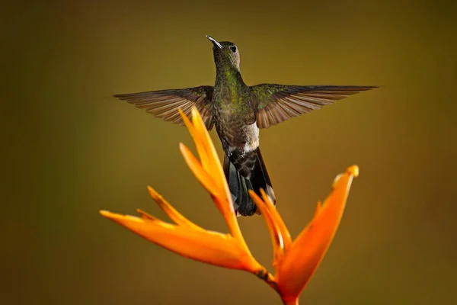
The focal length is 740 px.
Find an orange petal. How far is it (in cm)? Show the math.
Position in the image: (188, 241)
Endpoints: (100, 212), (257, 265)
Size in pixels = sqrt((257 - 100)^2 + (265 - 212)^2) = 166 px
Physical size ≈ 9.6 cm
Depth = focal length * physical size / size in pixels = 740 * 9.6 / 166 = 42.8 cm
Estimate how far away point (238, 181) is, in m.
0.573
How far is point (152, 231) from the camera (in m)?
0.426
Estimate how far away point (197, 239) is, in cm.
43.1
